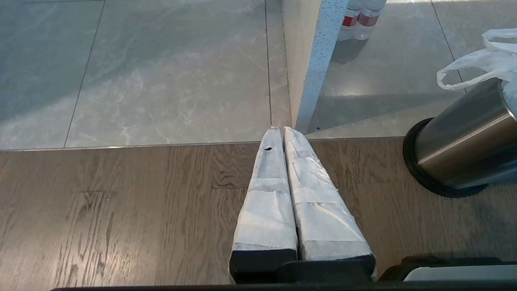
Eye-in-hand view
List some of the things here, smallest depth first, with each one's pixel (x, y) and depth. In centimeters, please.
1. white plastic bag: [499, 59]; 46.4 cm
2. metal trash can: [471, 145]; 52.3 cm
3. clear plastic bottle: [370, 10]; 78.9 cm
4. clear plastic bottle: [347, 32]; 86.6 cm

